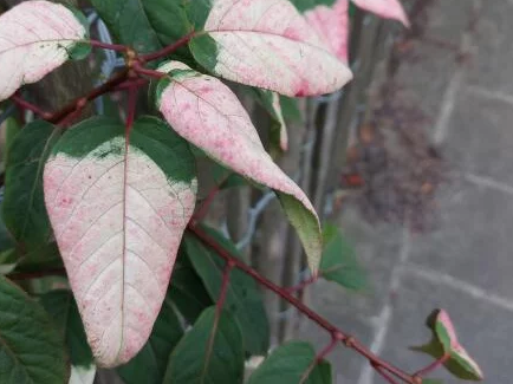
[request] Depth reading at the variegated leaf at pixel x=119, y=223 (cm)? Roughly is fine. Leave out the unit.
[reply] 46
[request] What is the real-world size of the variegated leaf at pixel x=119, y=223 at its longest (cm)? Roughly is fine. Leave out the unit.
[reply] 10
